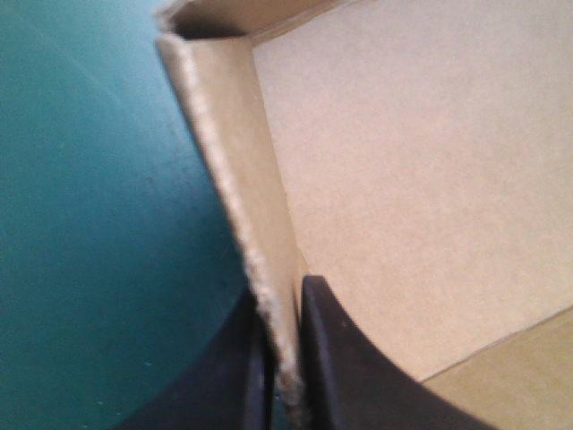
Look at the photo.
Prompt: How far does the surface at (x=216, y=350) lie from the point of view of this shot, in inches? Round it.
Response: I'd say 3 inches.

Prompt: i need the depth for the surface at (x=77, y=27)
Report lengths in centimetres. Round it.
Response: The depth is 23 centimetres.

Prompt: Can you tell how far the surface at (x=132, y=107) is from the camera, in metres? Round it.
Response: Maybe 0.24 metres.

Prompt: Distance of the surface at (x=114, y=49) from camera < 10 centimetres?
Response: No

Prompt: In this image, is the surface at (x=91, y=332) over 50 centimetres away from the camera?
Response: No

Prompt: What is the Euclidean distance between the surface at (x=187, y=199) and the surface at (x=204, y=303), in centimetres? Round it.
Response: About 6 centimetres, straight-line.

